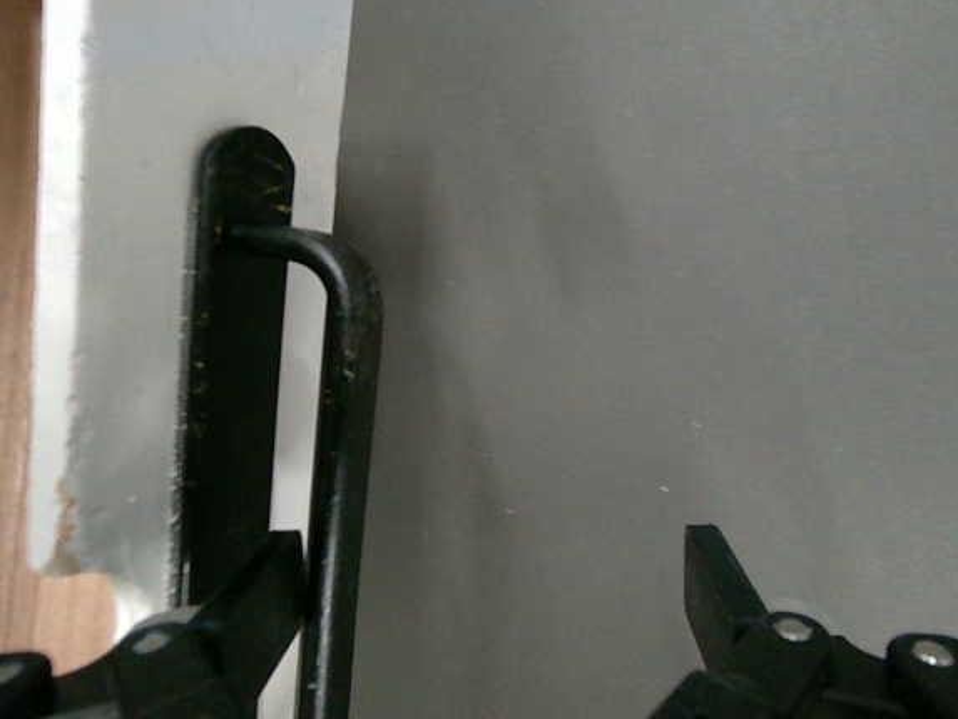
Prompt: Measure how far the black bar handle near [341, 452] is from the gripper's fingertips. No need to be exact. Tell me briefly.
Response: The fingertips are 6 cm from the black bar handle near [341, 452].

